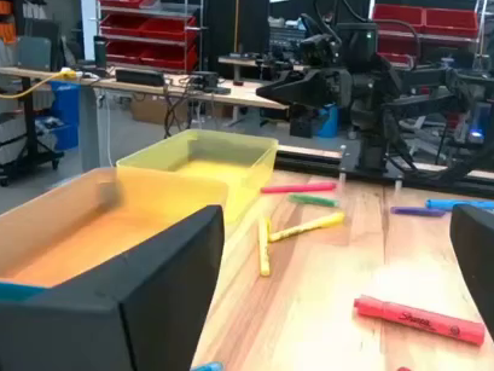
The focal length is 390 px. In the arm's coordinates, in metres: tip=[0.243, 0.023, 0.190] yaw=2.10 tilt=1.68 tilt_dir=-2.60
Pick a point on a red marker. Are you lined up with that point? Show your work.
Red marker: at (465, 330)
Where the gripper would land, going straight down: below the image
Offset right in the image ~ 0.160 m
Offset up in the image ~ 0.212 m
Image right, in the arm's axes = (cos(yaw), sin(yaw)) = (cos(2.10), sin(2.10)) = (-0.505, 0.863)
Image up, in the arm's axes = (-sin(yaw), cos(yaw)) = (-0.863, -0.505)
Move = offset right * image right + offset up * image up = 0.160 * (-0.505, 0.863) + 0.212 * (-0.863, -0.505) = (-0.264, 0.031) m
Goal = tip + move = (0.243, 0.023) + (-0.264, 0.031) = (-0.021, 0.054) m
Distance to move = sqrt((-0.264)**2 + 0.031**2) = 0.266 m
Lined up (within 0.02 m)? 0.266 >= 0.02, so no
